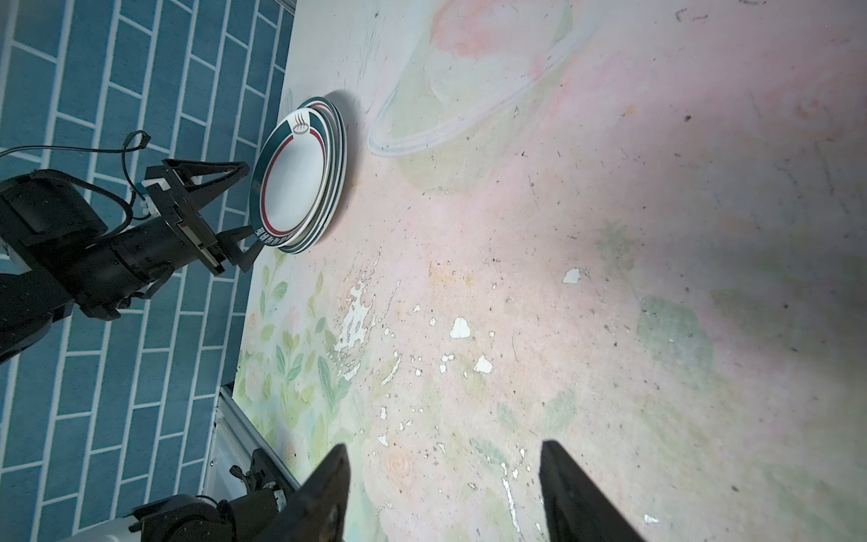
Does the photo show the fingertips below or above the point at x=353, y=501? above
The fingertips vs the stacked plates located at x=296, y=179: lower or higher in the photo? lower
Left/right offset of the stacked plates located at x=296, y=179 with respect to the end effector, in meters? 0.210 meters to the left
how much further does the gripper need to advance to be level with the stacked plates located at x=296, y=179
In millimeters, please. 395 millimeters
